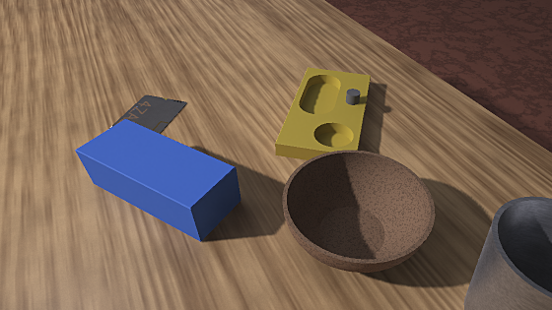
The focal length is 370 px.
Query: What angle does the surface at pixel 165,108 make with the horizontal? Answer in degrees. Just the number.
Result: 0
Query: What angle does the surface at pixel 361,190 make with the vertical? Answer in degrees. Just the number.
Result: 47
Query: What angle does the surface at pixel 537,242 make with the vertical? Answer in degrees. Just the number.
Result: 8
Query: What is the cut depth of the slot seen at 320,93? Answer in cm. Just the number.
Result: 1.1
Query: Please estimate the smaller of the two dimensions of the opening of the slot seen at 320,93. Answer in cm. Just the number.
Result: 4.0
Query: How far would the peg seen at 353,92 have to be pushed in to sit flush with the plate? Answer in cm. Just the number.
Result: 1.1
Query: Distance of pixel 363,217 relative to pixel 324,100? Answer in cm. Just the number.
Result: 17.7
